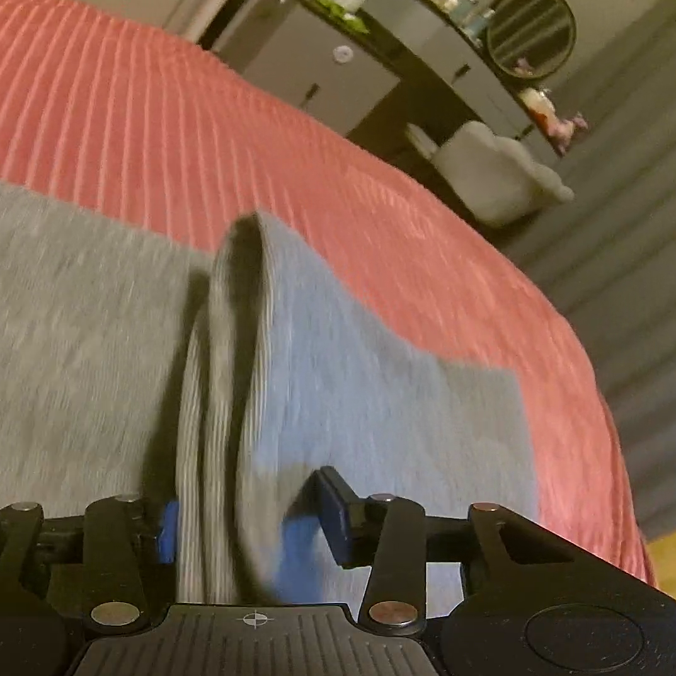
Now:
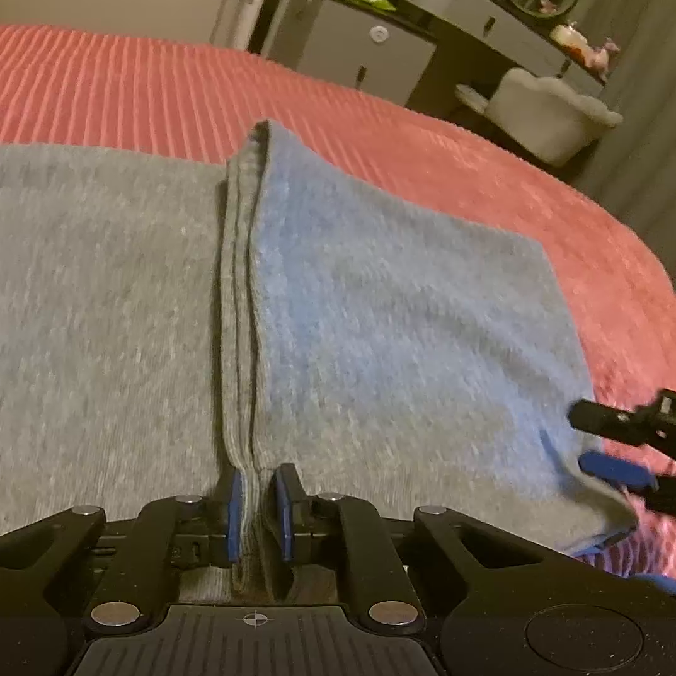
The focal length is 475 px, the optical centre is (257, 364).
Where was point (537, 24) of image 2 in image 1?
[509, 82]
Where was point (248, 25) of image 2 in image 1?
[208, 15]
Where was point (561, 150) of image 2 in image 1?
[500, 213]
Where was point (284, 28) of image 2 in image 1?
[245, 26]
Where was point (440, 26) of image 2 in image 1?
[409, 60]
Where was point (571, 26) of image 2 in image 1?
[542, 92]
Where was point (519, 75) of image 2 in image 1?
[478, 129]
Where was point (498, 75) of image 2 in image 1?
[456, 124]
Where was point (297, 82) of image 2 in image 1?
[237, 91]
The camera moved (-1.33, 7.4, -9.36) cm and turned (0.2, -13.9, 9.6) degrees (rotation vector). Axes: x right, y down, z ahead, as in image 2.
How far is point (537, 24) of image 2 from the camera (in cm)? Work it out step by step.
Match in image 1: (509, 82)
Lens distortion: too large to triangulate
Estimated depth ≈ 127.3 cm
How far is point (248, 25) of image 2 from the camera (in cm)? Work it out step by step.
Match in image 1: (208, 15)
Lens distortion: too large to triangulate
Estimated depth ≈ 123.0 cm
